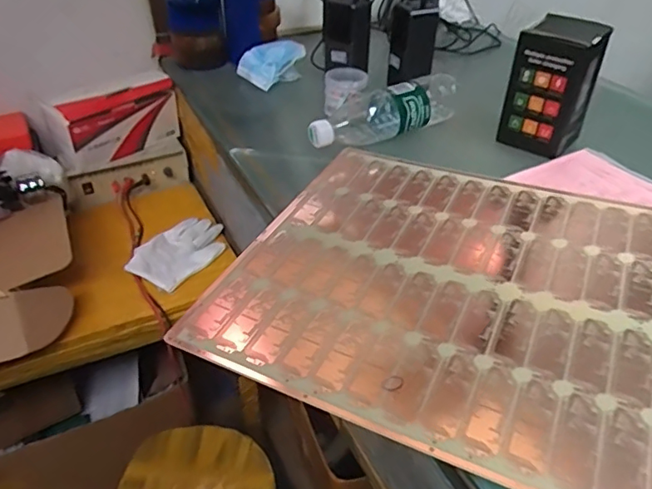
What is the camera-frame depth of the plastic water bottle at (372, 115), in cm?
73.3
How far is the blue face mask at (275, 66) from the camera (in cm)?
89.0
